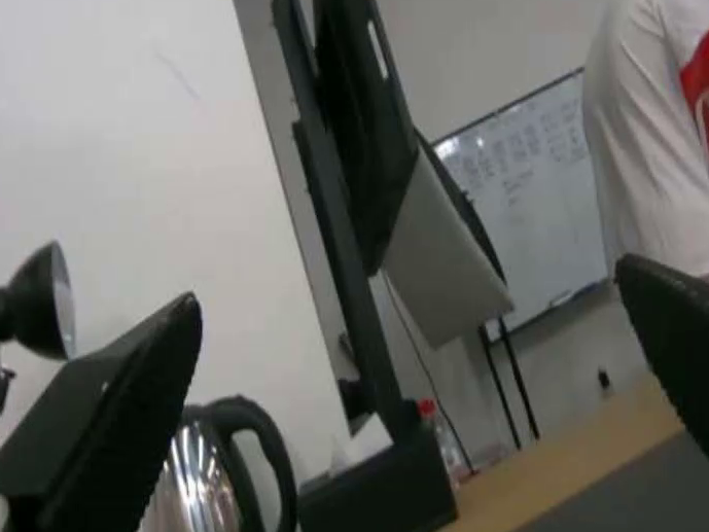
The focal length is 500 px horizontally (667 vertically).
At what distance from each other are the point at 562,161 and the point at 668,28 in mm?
1756

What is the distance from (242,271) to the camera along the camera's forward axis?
842 millimetres

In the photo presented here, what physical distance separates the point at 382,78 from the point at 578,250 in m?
2.412

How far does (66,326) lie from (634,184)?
49.99 inches

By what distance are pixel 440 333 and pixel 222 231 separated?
1487 mm

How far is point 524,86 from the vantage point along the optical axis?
2968 millimetres

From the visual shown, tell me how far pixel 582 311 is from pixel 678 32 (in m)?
1.915

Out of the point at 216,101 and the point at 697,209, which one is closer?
the point at 216,101

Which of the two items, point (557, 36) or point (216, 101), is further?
point (557, 36)

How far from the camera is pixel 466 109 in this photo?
2.948 metres

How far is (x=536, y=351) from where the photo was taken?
2.895 m

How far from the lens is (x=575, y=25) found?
3002 mm

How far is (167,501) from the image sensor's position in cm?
68.8

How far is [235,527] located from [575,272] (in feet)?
8.572

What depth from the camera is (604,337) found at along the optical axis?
9.525ft

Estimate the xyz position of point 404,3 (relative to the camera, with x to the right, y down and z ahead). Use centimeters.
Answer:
(30.6, -118.5, 296.8)

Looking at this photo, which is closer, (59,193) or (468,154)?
(59,193)

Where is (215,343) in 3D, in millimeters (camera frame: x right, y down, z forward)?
(-230, 96, 839)

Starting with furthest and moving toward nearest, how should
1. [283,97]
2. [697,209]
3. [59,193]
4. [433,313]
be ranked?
1. [283,97]
2. [433,313]
3. [697,209]
4. [59,193]

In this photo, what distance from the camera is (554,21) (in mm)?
2997

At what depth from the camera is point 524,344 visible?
289.3cm

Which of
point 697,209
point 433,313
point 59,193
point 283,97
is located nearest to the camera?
point 59,193

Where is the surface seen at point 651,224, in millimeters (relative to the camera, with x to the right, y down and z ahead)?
(748, -77, 1232)
